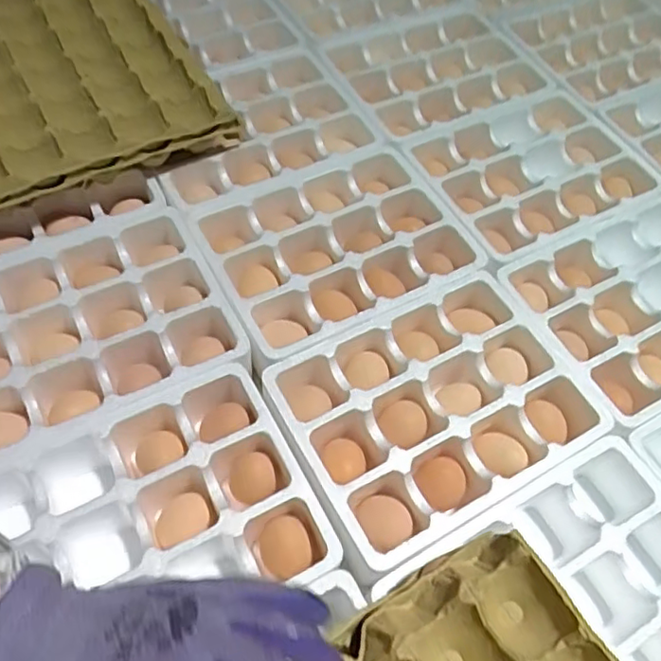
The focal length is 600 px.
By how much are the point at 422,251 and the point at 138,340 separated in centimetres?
29.0

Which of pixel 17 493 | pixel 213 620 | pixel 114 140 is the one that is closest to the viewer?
pixel 213 620

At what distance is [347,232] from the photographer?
0.602 m

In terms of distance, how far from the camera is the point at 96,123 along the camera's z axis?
22.13 inches

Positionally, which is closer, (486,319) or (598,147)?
(486,319)

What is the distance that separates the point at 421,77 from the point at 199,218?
36.3cm

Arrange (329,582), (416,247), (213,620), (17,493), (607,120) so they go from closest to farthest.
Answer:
1. (213,620)
2. (329,582)
3. (17,493)
4. (416,247)
5. (607,120)

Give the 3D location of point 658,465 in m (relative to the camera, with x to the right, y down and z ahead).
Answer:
(0.266, 0.109, 0.485)

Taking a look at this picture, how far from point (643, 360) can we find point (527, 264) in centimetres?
14.4

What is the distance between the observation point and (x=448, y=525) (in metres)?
0.446

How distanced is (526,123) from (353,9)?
28.9 centimetres

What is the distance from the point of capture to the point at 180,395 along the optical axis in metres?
0.486

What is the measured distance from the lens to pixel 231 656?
10.51 inches

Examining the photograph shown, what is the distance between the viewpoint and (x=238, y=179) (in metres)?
0.631

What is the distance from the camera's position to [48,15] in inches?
22.71

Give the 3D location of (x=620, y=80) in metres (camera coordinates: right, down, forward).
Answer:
(0.371, -0.320, 0.765)

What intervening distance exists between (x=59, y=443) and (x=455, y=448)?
0.316 meters

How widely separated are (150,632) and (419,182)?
0.499 m

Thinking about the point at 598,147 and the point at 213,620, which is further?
the point at 598,147

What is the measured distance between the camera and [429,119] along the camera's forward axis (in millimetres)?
711

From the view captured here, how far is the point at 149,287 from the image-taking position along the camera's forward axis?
55.6 centimetres

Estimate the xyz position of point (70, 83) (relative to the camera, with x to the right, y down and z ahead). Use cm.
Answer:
(-24.5, -23.2, 56.4)

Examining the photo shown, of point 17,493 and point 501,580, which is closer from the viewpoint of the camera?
point 501,580
